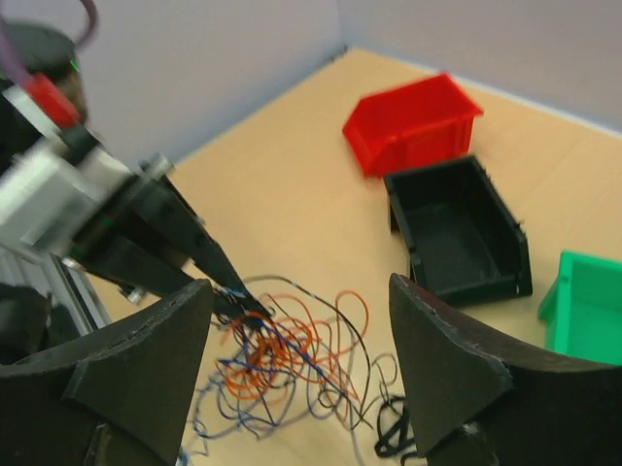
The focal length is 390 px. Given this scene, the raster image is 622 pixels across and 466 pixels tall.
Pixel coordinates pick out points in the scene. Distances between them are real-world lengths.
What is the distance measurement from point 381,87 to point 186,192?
1.377 feet

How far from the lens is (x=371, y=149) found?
2.067 feet

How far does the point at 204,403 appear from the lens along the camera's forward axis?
0.43 m

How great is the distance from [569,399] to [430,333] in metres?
0.05

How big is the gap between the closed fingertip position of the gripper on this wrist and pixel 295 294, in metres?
0.35

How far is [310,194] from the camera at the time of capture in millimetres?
601

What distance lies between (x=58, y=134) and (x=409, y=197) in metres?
0.43

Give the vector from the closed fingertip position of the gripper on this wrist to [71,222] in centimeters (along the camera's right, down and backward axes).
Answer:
(-9.9, -2.5, -1.5)

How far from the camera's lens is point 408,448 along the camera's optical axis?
0.36 metres

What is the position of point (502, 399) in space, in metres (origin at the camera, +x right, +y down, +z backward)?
(0.030, 0.026, -0.060)

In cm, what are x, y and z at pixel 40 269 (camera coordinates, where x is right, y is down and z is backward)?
(-43.8, 5.4, -61.0)

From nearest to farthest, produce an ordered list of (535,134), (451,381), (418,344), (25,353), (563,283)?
(451,381) < (418,344) < (563,283) < (25,353) < (535,134)

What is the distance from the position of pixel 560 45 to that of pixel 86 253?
2.167 ft

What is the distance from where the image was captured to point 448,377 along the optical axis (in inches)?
3.35

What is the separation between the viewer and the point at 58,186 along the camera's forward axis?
0.15 meters

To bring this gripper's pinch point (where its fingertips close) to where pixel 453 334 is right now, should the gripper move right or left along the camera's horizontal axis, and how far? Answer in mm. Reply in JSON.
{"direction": "right", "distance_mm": 37}

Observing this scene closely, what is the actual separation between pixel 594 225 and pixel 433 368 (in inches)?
19.64

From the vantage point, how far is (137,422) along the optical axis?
0.09 metres

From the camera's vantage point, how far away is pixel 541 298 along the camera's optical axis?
16.96 inches

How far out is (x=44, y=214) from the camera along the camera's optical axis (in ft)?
0.51

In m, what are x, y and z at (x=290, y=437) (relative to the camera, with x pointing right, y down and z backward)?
(-0.023, 0.208, -0.392)

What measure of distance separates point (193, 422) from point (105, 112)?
1.676 ft

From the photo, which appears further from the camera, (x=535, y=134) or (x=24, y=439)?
(x=535, y=134)

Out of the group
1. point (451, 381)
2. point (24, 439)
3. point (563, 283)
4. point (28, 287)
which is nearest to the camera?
point (24, 439)

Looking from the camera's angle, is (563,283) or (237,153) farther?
(237,153)

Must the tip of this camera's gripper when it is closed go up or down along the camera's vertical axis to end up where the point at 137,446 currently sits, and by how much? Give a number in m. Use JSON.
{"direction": "down", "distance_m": 0.028}

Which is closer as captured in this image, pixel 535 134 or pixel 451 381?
pixel 451 381
